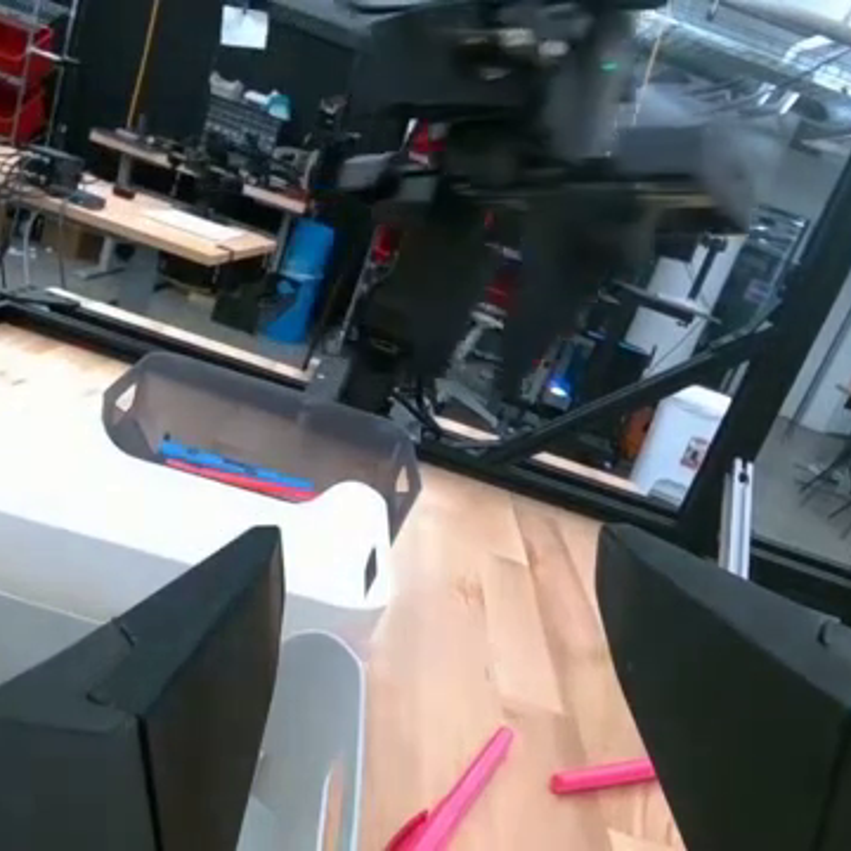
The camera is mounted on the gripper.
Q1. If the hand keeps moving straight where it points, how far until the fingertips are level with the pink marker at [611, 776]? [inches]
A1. Approximately 8.3 in.

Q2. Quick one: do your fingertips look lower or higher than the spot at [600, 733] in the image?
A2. Higher.

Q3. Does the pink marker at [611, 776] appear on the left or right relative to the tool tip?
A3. Right.

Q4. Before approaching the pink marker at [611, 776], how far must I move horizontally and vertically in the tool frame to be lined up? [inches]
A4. 4.3 in to the right, 9.6 in down.

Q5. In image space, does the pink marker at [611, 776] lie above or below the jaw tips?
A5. Below.

